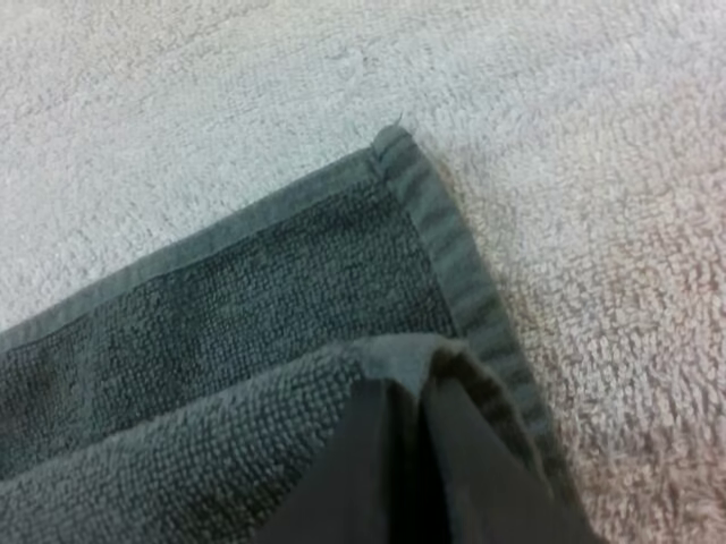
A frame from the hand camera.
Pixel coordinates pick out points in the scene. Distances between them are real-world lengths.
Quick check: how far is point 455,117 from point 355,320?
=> 2.8 inches
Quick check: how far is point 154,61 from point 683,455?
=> 7.5 inches
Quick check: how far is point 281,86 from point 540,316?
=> 4.0 inches
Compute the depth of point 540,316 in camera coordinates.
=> 6.4 inches
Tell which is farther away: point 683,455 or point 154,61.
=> point 154,61
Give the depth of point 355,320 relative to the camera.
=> 5.6 inches
